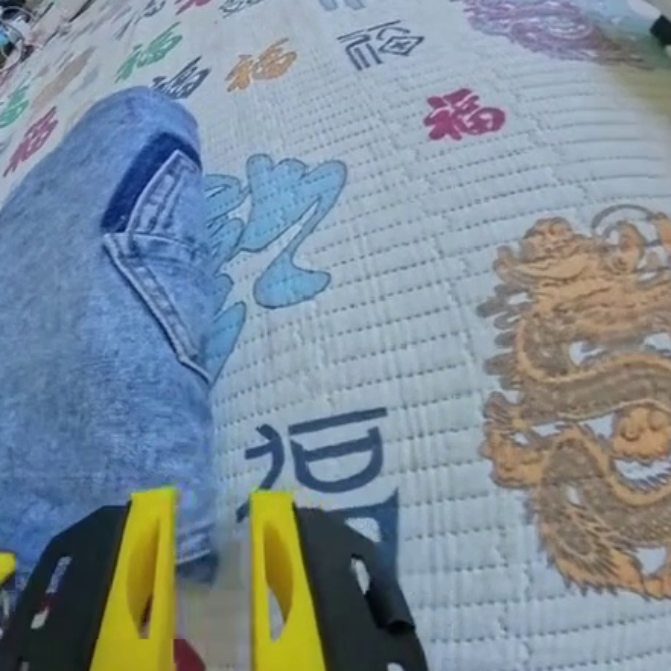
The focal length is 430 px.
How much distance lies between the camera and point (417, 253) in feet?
0.634

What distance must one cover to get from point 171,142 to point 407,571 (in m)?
0.225

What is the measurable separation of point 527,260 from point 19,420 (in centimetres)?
23.8

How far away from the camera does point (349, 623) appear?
68mm

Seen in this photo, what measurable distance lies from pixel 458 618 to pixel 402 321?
11.3 centimetres

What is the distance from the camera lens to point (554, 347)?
157 millimetres

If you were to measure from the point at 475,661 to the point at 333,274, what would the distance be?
164mm

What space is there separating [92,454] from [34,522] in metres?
0.056

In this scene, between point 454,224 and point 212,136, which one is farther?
point 212,136

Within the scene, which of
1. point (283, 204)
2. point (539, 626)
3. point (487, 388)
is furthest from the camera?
point (283, 204)

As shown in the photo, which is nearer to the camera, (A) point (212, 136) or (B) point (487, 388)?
(B) point (487, 388)

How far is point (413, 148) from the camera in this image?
22.3 centimetres

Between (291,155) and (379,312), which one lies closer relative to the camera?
(379,312)

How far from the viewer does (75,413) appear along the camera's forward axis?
0.499 ft

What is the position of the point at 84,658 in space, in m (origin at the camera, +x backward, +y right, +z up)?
(-0.047, -0.040, -0.051)

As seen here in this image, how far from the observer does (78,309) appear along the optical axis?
0.167 meters

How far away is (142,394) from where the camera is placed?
0.500 feet

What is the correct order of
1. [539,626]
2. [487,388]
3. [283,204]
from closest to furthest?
[539,626]
[487,388]
[283,204]

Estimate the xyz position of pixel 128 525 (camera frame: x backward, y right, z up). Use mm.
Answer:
(-83, -47, -42)

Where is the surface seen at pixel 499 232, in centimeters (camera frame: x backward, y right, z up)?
(-18.6, 7.0, 4.7)

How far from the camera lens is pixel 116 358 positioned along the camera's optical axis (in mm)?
156

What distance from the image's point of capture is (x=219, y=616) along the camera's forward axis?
0.477ft

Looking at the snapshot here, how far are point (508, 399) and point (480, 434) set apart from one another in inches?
0.66
